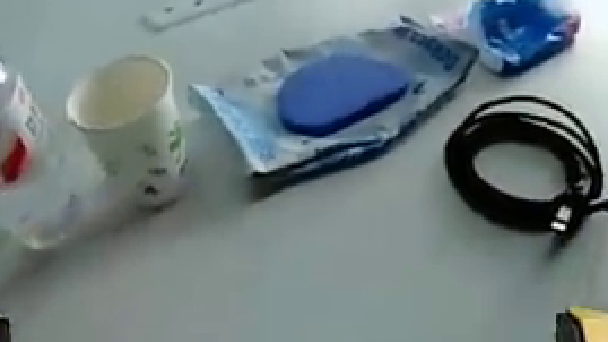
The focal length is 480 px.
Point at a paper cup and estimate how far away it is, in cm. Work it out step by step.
Location: (134, 89)
Edges: (113, 62), (140, 204)
Size in pixels = √((140 - 113)² + (204 - 62)²) = 145 px
Actual size ≈ 9.4 cm
Depth = focal length × actual size / size in pixels = 480 × 9.4 / 145 = 31.1 cm
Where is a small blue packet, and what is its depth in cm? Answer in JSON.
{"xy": [525, 26], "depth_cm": 41.0}
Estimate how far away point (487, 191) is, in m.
0.272
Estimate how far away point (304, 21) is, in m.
0.482
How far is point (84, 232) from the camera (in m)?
0.301
